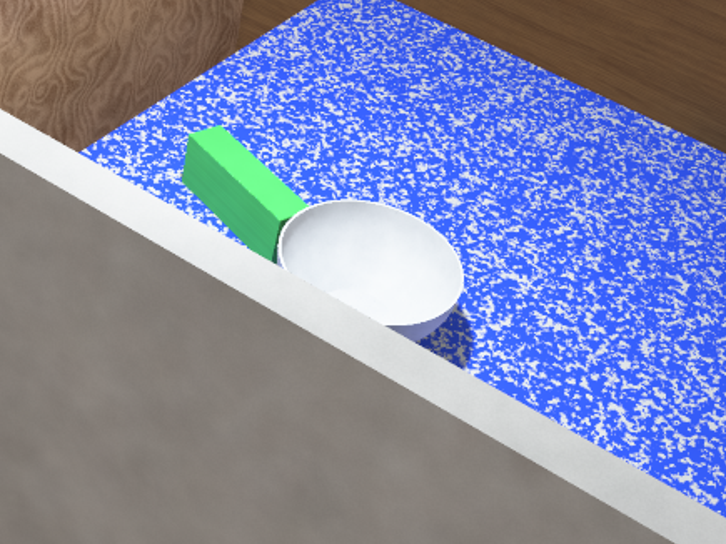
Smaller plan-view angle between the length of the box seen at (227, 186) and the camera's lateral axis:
49 deg
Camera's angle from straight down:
51 deg
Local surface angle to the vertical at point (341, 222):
17 deg
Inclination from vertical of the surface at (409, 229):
9 deg
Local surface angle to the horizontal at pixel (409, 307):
39 deg
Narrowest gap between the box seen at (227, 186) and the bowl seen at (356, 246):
0.9cm
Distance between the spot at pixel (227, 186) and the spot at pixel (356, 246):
13.8cm
